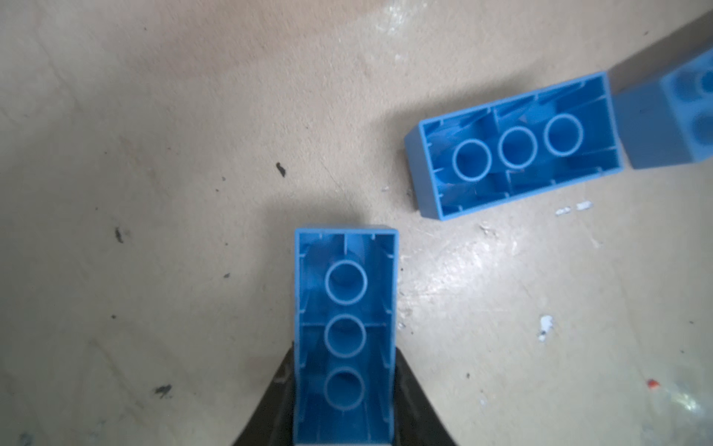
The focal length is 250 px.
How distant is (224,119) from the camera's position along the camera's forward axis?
10.3 cm

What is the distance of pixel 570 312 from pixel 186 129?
180 millimetres

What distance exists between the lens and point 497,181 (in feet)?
0.31

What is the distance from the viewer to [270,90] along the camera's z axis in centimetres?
10.3

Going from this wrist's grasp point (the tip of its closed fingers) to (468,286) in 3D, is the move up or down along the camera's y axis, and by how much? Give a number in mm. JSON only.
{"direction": "up", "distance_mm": 22}

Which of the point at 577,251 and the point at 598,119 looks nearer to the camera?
the point at 598,119

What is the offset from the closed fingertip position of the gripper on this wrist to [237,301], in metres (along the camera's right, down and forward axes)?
(-0.044, -0.016, 0.013)

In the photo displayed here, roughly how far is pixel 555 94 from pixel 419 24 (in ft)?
0.19

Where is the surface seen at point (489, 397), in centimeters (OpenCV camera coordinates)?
(6.5, 7.5, 11.0)

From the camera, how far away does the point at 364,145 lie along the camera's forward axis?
4.11 inches

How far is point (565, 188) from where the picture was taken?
0.348 feet

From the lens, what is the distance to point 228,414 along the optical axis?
0.356 ft

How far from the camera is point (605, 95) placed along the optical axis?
3.20 inches

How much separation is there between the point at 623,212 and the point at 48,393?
10.18 inches

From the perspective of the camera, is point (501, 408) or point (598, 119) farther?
point (501, 408)

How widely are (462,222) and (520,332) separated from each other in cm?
5.2

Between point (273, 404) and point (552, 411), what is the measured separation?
0.12 m

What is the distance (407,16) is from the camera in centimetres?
10.2

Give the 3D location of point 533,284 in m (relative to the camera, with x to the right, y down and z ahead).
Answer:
(0.083, 0.028, 0.108)

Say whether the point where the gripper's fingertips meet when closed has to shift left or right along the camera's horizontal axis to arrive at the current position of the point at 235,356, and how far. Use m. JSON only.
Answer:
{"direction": "left", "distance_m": 0.045}

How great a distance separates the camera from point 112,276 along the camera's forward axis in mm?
106

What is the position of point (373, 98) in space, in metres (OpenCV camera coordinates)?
(0.013, -0.045, 0.104)

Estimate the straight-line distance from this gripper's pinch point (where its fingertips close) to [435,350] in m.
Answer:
0.04

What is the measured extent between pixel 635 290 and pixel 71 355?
0.24 m
